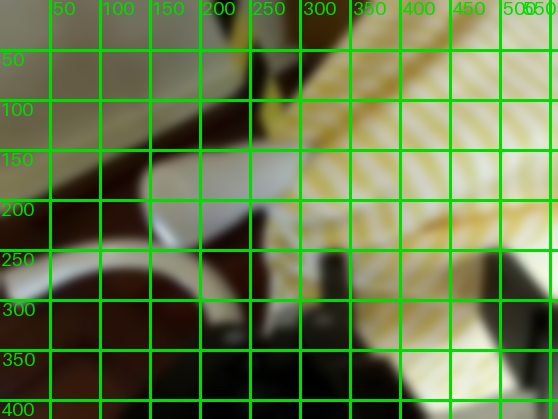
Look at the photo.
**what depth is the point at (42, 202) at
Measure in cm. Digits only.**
149.8

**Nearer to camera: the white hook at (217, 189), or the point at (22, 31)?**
white hook at (217, 189)

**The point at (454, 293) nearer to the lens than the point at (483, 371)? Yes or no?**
yes

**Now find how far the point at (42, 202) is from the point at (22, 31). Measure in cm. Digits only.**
40.5

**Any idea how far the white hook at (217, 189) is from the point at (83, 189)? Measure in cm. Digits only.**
148.8

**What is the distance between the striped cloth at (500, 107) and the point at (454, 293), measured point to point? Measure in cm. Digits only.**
5.3

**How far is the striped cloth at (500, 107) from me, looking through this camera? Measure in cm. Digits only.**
14.8

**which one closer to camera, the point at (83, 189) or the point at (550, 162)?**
point at (550, 162)

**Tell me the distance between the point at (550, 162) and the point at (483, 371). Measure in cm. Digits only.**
7.8

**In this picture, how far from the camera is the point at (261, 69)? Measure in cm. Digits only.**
80.4

